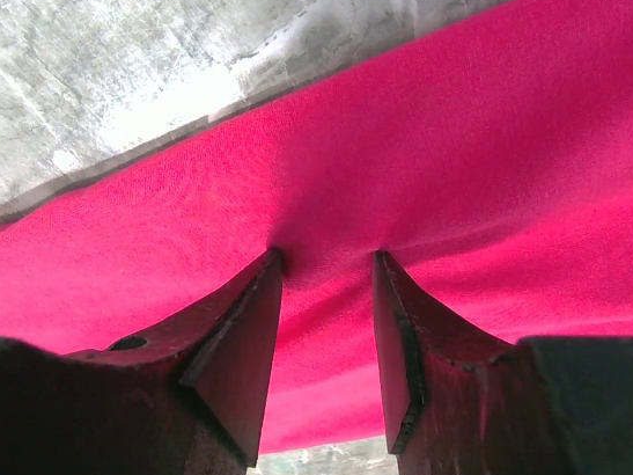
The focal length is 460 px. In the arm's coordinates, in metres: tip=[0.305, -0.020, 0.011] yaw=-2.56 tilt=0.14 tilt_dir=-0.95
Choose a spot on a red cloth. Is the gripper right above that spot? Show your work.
Red cloth: at (515, 152)
Going straight down, the gripper lands at: (325, 254)
Offset right in the picture ≈ 0.053 m
Offset up in the picture ≈ 0.041 m
Picture right, in the arm's axes = (cos(yaw), sin(yaw)) = (cos(-2.56), sin(-2.56)) = (-0.836, -0.549)
Picture up, in the arm's axes = (-sin(yaw), cos(yaw)) = (0.549, -0.836)
Move = offset right · picture right + offset up · picture up = 0.053 · (-0.836, -0.549) + 0.041 · (0.549, -0.836) = (-0.022, -0.063) m
Goal = tip + move = (0.305, -0.020) + (-0.022, -0.063) = (0.283, -0.083) m
Distance to move = √((-0.022)² + (-0.063)²) = 0.067 m
Lined up (within 0.02 m)? 0.067 ≥ 0.02, so no
